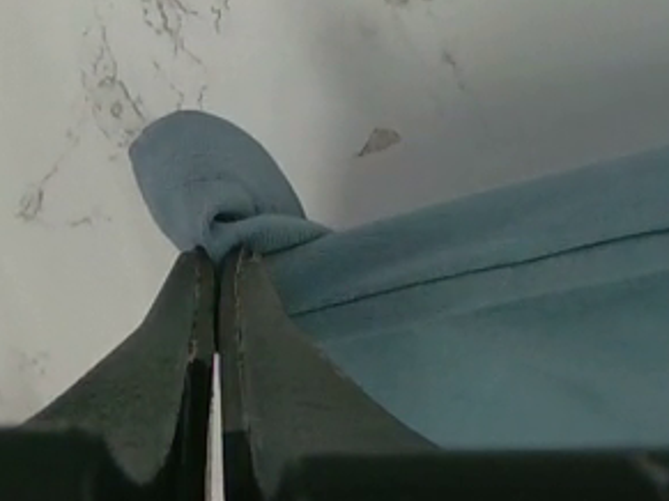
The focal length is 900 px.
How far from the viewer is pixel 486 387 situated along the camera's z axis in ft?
0.740

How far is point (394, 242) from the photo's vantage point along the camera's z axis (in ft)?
0.605

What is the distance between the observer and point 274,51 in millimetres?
236

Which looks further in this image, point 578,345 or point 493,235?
point 578,345

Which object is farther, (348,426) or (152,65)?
(152,65)

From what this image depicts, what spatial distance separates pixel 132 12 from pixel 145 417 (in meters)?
0.188

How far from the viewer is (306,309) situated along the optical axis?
179 mm

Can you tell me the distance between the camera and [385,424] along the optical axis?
85 millimetres

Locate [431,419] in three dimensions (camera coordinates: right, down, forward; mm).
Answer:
(23, 40, 228)

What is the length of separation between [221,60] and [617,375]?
12.6 cm

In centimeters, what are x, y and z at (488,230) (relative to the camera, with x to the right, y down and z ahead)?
(3.1, -0.4, 19.2)

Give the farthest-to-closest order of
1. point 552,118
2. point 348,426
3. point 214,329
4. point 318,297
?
point 552,118 > point 318,297 > point 214,329 > point 348,426

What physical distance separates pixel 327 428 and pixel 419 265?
0.364 ft

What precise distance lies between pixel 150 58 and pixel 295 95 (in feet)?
0.148

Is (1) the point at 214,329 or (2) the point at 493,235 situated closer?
(1) the point at 214,329

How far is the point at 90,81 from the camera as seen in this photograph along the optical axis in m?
0.255

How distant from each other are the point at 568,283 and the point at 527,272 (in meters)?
0.011

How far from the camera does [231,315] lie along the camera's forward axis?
0.114m

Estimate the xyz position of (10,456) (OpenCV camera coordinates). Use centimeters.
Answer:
(-1.2, 0.8, 3.4)

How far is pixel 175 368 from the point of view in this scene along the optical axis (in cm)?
9.5

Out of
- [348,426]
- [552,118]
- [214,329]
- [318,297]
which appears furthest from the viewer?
[552,118]

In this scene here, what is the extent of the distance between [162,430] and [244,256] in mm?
65

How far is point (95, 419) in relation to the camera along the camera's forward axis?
8.1 centimetres
